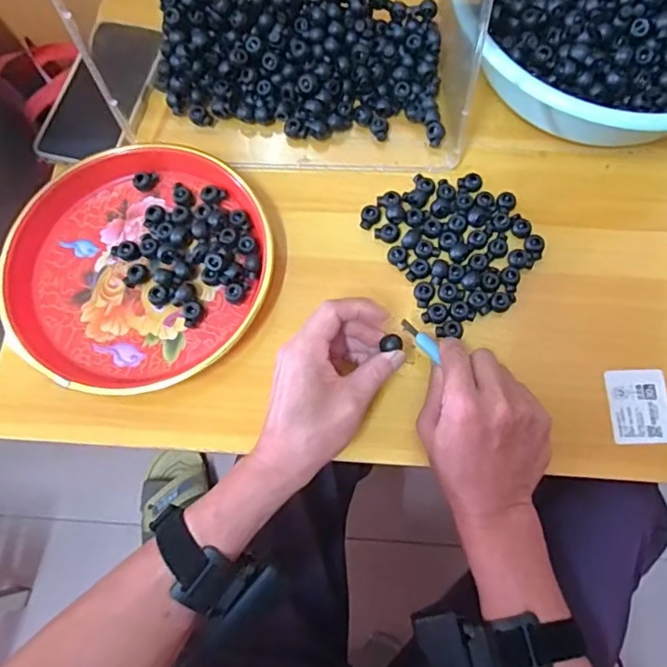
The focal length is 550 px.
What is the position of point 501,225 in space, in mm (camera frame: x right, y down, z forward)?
(148, -96, 472)

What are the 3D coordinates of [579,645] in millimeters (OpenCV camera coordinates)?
(158, 197, 354)

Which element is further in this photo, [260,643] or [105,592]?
[260,643]

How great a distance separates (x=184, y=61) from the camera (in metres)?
0.49

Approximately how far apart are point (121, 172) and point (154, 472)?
1.777ft

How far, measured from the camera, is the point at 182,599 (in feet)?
1.19

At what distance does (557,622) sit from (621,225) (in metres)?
0.32

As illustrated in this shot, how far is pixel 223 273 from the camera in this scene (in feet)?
1.53

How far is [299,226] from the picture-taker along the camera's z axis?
1.621ft

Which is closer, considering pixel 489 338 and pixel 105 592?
pixel 105 592

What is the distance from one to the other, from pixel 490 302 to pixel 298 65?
27.6cm

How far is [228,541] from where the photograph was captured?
37.6 cm

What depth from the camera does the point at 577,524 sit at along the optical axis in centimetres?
42.5

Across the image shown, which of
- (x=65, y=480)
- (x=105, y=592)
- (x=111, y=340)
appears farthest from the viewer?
(x=65, y=480)

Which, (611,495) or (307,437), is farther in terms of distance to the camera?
(611,495)

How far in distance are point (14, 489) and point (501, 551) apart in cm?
80.7

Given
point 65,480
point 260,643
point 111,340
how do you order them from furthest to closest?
point 65,480, point 111,340, point 260,643

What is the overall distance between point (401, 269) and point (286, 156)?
15.7 cm

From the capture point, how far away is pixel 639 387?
1.426 ft

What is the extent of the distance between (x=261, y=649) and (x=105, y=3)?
627 millimetres

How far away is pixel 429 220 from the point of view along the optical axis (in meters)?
0.48

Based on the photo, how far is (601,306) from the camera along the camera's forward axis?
44.9 centimetres

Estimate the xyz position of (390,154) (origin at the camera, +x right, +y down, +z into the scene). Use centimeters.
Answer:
(5.4, -16.9, 50.7)
